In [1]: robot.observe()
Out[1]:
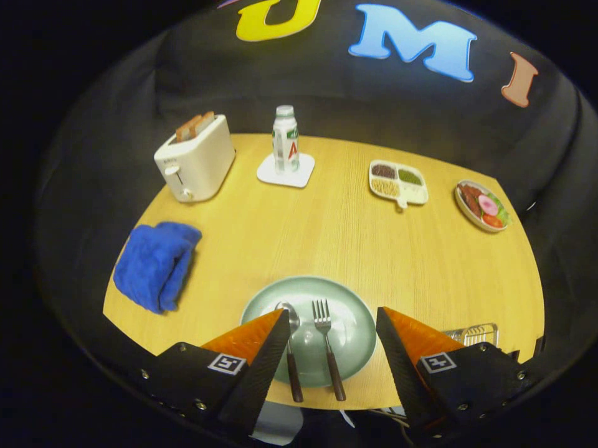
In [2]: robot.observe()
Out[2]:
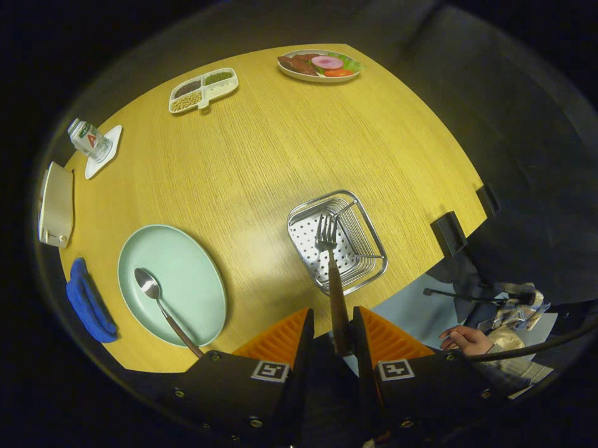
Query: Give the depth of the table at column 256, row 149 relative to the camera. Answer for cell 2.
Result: approx. 30.7 centimetres
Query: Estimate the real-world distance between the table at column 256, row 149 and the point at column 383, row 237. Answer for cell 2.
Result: approx. 26.2 centimetres
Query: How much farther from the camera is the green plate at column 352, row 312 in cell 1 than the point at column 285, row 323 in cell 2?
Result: 15.3 centimetres
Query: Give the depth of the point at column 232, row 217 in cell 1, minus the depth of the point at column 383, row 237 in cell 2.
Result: 14.6 centimetres
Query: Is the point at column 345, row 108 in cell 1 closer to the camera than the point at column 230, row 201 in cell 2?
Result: nope
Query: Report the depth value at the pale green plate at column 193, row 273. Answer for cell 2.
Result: approx. 24.9 centimetres
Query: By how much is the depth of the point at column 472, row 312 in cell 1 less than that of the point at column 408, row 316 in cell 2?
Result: 81.4 centimetres
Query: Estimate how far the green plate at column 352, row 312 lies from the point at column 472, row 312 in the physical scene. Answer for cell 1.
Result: approx. 25.5 centimetres
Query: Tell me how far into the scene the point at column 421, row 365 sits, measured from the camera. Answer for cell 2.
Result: approx. 5.2 centimetres
